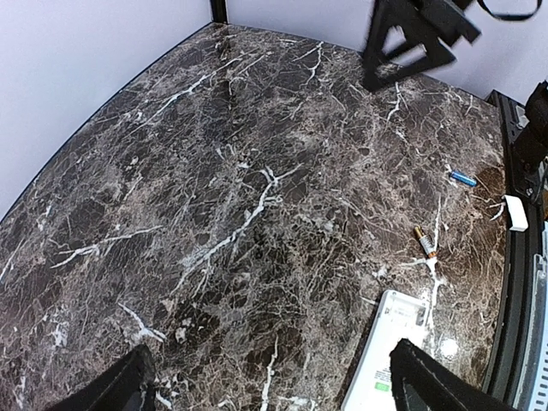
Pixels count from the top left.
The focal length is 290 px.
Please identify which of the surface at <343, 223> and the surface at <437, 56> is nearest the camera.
the surface at <437, 56>
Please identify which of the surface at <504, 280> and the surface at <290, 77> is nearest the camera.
the surface at <504, 280>
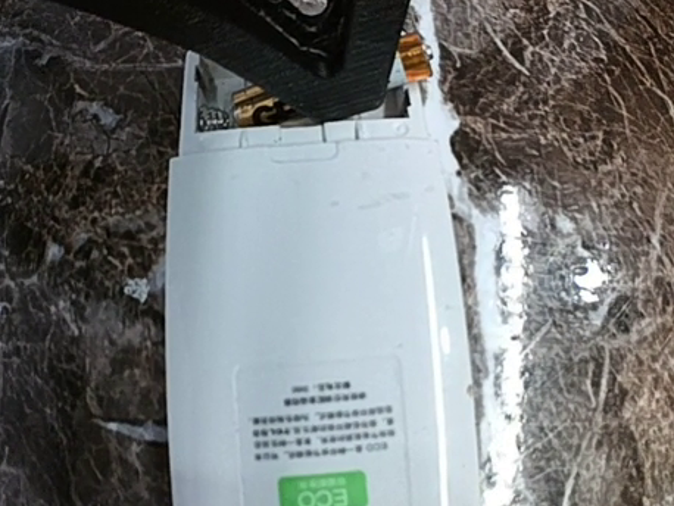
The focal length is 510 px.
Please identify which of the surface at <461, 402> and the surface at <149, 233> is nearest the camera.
the surface at <461, 402>
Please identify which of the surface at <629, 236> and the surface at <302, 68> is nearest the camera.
the surface at <302, 68>
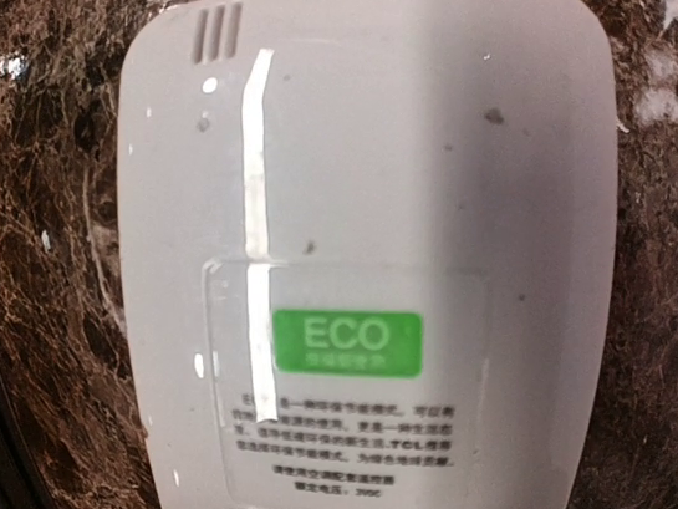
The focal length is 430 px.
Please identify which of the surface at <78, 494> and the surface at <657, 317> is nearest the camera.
the surface at <657, 317>
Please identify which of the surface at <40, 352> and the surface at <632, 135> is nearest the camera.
the surface at <632, 135>
